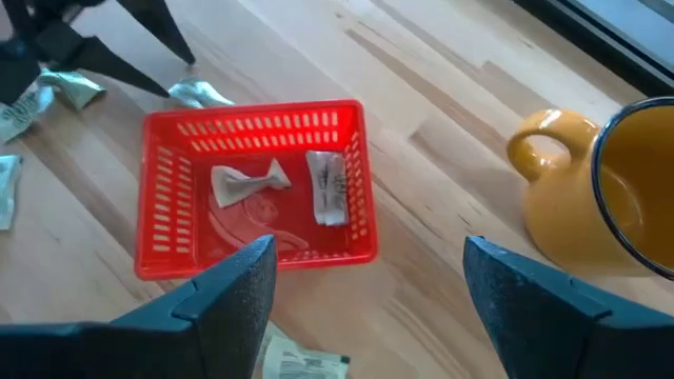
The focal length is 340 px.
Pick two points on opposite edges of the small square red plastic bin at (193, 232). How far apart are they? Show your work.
Real span ≈ 15.1 cm
Opposite edges: (140, 197), (370, 179)
Span in pixels = √((370 - 140)² + (197 - 179)²) = 231 px
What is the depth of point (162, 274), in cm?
20.9
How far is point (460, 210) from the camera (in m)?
0.282
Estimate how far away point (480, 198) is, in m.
0.284
